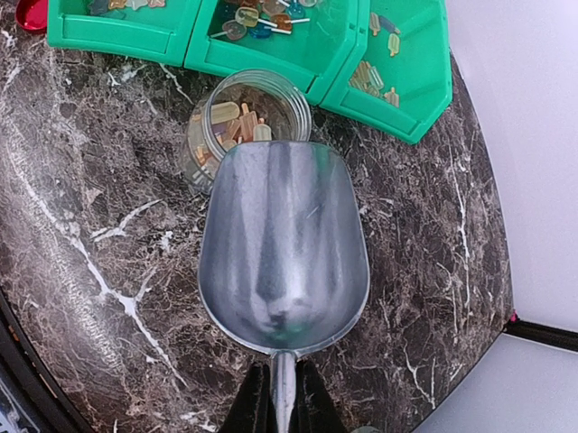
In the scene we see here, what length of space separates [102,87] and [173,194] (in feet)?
0.41

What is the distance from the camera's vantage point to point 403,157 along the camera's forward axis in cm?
37.6

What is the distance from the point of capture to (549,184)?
0.40 m

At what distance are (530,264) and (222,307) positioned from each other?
66.7 cm

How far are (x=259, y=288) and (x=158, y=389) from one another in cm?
23.9

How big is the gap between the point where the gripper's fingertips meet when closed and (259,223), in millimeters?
55

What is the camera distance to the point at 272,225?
116 millimetres

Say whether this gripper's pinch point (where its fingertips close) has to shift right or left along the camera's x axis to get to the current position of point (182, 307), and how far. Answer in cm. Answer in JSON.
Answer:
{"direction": "left", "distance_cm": 9.1}

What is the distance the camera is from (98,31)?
18.1cm

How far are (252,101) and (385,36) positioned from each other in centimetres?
21.7

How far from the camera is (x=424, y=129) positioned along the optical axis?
0.29 meters

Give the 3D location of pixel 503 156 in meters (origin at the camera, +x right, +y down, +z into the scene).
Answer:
(0.417, -0.113, 0.468)

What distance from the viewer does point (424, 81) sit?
0.931ft

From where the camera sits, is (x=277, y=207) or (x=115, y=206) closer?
(x=277, y=207)

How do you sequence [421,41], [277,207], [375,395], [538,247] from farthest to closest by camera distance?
[538,247] > [375,395] > [421,41] > [277,207]

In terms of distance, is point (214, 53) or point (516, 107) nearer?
point (214, 53)

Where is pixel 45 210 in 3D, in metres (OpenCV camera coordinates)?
(-0.208, -0.006, 0.219)

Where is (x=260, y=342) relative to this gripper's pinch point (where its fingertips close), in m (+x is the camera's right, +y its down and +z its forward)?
(-0.007, -0.011, 0.002)

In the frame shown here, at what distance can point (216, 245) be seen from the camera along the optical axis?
11.3cm

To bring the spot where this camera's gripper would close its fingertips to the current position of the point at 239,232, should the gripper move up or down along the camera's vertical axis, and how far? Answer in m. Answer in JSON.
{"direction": "up", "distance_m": 0.046}

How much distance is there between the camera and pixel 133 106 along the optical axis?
0.25 metres

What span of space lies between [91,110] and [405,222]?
378 millimetres

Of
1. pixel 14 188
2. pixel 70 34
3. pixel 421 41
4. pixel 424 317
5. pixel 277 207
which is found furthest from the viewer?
pixel 424 317

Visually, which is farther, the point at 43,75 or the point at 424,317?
the point at 424,317

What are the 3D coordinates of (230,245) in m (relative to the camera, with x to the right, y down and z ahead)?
(-0.018, 0.011, 0.112)

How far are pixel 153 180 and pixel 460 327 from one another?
0.50 metres

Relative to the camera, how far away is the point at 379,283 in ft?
1.18
